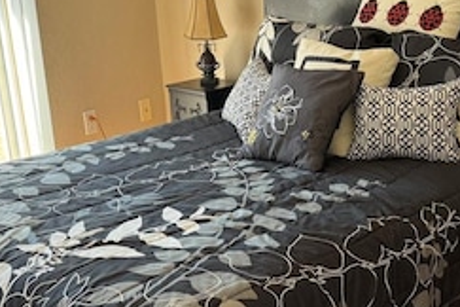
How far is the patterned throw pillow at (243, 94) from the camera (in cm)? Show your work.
Endpoints: (261, 58), (236, 132)
Real span ≈ 30.1 cm
Apparent span = sqrt((261 - 236)^2 + (132 - 58)^2) = 78 px
Focal length ≈ 810 px
Distance = focal length * real span / apparent span = 810 * 30.1 / 78 = 312.6 cm
